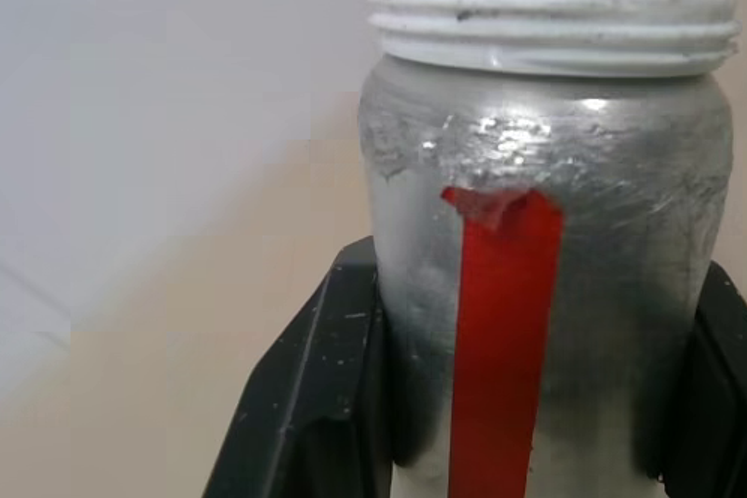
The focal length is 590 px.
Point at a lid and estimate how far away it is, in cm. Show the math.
Location: (495, 20)
Edge pixels: (373, 15), (739, 30)
Size in pixels = √((739 - 373)² + (30 - 15)²) = 366 px
Physical size ≈ 3.8 cm
Distance from the camera = focal length × physical size / size in pixels = 590 × 3.8 / 366 = 6.1 cm
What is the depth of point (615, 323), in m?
0.062
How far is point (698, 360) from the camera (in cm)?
6.8
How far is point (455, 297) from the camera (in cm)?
6.3
